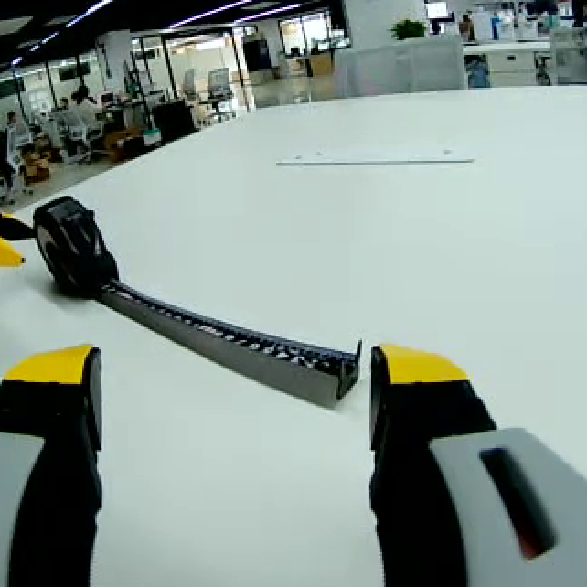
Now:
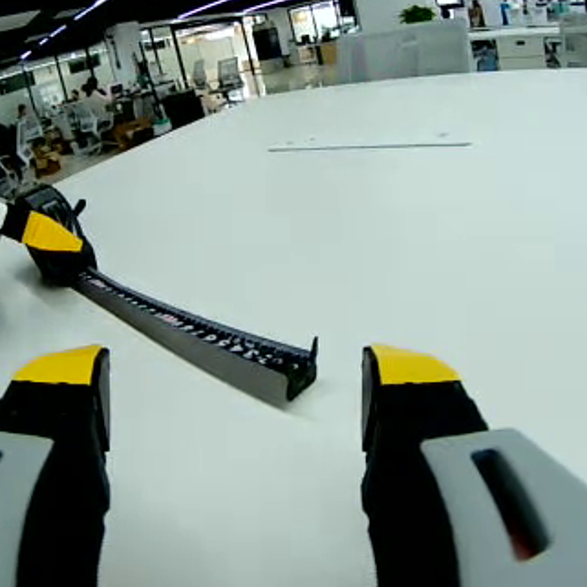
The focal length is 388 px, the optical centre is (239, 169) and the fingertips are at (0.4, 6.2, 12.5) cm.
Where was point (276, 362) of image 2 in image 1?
[324, 366]
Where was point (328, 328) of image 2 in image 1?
[360, 329]
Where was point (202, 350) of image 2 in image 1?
[244, 357]
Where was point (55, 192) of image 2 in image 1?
[77, 204]
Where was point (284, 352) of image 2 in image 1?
[329, 356]
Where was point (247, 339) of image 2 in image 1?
[291, 346]
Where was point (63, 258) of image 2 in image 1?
[84, 270]
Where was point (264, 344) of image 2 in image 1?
[308, 350]
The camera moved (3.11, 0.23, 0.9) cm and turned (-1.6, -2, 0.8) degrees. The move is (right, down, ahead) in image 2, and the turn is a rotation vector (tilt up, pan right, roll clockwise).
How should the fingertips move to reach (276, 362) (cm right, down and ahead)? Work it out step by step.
In image 1: (324, 366)
Lens distortion: too large to triangulate
Depth by eye ~ 16.1 cm
Right of the camera ~ 1.7 cm
Down from the camera ~ 8.9 cm
From the fingertips = (right, down, depth) - fingertips = (1.7, 8.9, 16.1) - (0.4, 6.2, 12.5) = (1.3, 2.7, 3.6) cm
Between the fingers? no
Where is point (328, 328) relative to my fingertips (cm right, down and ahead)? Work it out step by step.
In image 1: (360, 329)
Lens distortion: too large to triangulate
Depth by eye ~ 19.7 cm
Right of the camera ~ 4.9 cm
Down from the camera ~ 8.8 cm
From the fingertips = (right, down, depth) - fingertips = (4.9, 8.8, 19.7) - (0.4, 6.2, 12.5) = (4.5, 2.6, 7.2) cm
Between the fingers? no
